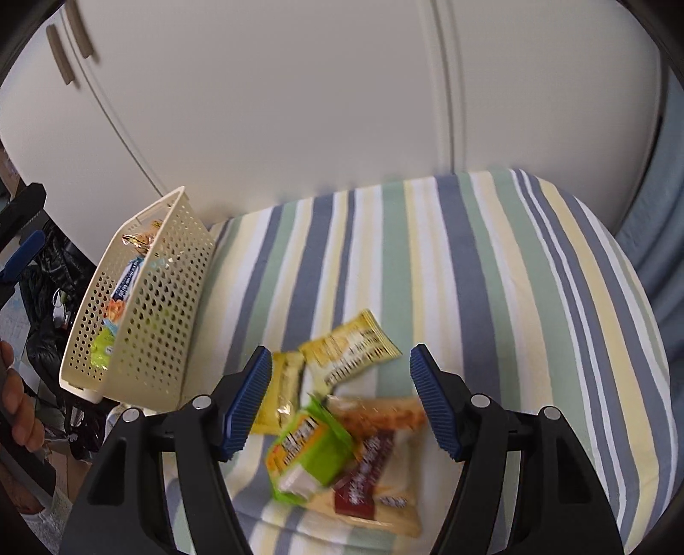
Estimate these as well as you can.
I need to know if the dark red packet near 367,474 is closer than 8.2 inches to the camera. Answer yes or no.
yes

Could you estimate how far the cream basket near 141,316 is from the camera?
8.2 inches

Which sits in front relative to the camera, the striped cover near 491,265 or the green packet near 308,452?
the green packet

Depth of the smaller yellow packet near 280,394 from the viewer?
8.0 inches

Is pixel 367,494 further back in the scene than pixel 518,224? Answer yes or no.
no

